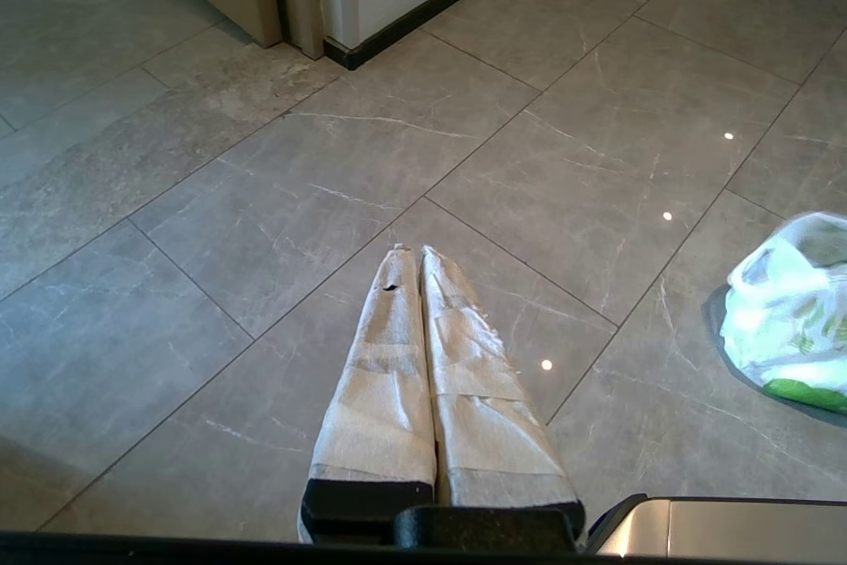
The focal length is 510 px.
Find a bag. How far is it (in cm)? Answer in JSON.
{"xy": [799, 322], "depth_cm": 68.4}
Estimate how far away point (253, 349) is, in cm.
80.1
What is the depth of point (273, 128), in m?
1.07
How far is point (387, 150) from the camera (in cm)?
103.7
